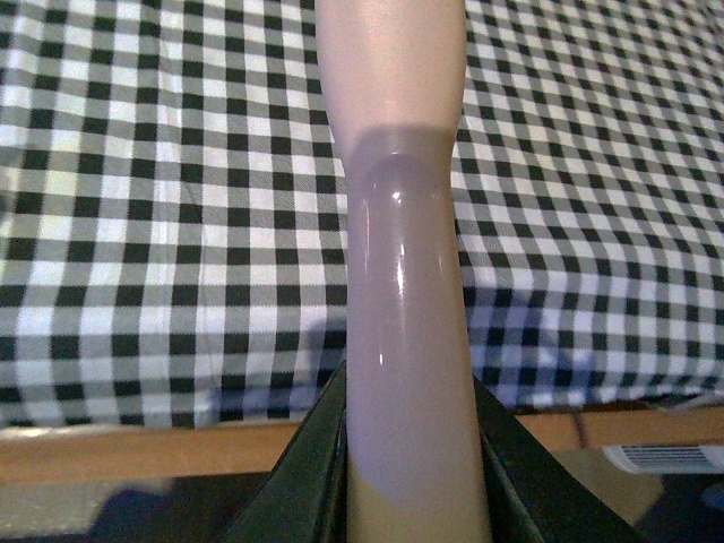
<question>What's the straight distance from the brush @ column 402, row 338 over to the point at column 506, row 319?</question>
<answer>17.0 centimetres</answer>
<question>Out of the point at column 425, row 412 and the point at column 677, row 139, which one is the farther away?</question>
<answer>The point at column 677, row 139</answer>
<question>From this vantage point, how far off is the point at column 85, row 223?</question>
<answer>19.1 centimetres</answer>
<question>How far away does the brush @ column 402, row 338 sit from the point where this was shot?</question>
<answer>7.8 centimetres</answer>
